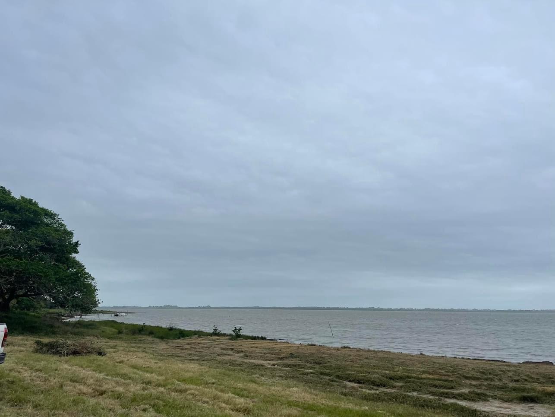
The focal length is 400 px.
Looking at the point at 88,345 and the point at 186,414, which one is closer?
the point at 186,414

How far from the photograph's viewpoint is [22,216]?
104 feet

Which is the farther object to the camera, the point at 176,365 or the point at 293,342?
the point at 293,342

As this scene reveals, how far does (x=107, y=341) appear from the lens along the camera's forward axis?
1232 inches

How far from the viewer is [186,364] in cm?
2042

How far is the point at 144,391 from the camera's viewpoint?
11805 millimetres

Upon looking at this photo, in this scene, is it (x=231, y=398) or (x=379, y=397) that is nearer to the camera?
(x=231, y=398)

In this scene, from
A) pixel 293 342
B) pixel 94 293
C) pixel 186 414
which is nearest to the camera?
pixel 186 414

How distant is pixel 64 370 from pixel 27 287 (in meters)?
20.2

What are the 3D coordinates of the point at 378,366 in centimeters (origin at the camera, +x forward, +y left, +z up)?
(2445, -615, -961)

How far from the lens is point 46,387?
10984mm

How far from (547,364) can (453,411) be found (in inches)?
881

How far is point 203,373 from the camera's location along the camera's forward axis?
17.4 m

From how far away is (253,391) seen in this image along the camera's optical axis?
13719 millimetres

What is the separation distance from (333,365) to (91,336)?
20717mm

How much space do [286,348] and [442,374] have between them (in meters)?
14.2

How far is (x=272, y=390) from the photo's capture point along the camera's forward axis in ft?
47.5

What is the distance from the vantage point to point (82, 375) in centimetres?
1329

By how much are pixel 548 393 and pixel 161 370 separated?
17.2m

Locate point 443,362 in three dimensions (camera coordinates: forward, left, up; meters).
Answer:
(27.39, -11.34, -10.50)

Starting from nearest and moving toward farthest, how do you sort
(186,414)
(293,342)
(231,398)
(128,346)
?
1. (186,414)
2. (231,398)
3. (128,346)
4. (293,342)

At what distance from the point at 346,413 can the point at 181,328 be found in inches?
2643

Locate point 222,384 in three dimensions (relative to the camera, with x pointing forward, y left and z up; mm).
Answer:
(14625, 1992, -6423)
